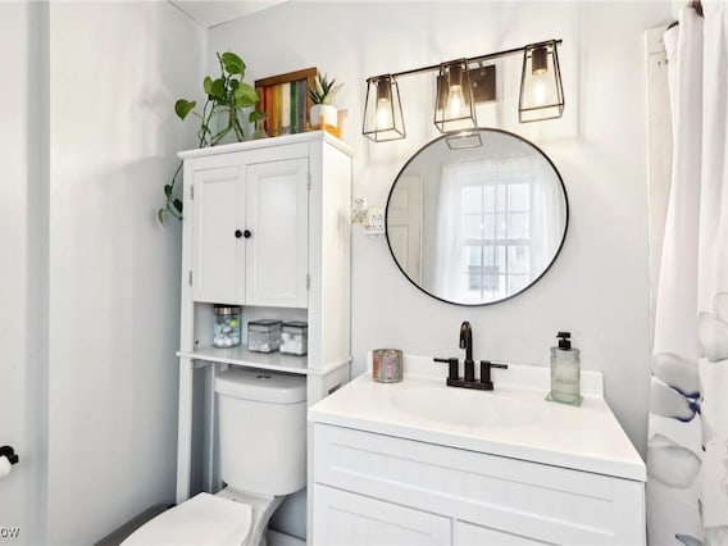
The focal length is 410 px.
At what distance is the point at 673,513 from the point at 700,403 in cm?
33

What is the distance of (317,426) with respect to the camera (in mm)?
1191

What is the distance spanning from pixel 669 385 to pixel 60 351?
1937 mm

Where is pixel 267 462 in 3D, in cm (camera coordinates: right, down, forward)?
(-37, 71, 153)

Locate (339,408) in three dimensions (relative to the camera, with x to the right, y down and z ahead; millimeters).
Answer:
(-75, 402, 1210)

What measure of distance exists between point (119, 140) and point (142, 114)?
0.18 meters

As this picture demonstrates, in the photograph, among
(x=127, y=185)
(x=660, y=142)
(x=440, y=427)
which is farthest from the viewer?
(x=127, y=185)

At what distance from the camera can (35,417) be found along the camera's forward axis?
137 centimetres

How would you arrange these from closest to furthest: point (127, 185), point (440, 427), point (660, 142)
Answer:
point (440, 427) < point (660, 142) < point (127, 185)

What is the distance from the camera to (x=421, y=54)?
159 cm

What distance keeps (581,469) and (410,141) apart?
3.96 feet

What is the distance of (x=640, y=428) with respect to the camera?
1.32m

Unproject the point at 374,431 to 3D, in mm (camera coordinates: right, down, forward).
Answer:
(29, 433, 1114)

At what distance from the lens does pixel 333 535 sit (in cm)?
114

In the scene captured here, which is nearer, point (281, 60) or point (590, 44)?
point (590, 44)

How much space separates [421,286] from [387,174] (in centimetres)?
47

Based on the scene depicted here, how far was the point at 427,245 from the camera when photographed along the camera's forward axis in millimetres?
1555

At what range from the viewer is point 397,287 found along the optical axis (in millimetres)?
1615

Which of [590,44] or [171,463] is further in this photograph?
[171,463]

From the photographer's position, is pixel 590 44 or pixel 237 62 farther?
pixel 237 62

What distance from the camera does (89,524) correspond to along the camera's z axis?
148 centimetres

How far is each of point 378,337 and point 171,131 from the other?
1319 millimetres

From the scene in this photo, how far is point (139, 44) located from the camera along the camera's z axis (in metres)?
1.68
